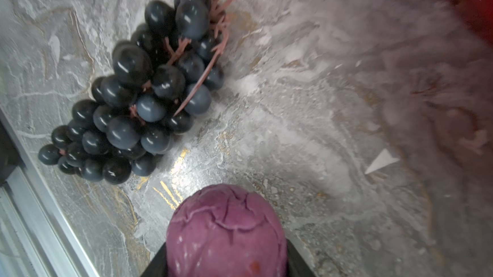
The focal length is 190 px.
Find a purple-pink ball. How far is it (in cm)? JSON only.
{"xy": [225, 238], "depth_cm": 6.9}
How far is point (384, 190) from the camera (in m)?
0.120
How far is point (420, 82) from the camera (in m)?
0.118
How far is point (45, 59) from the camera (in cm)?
19.6
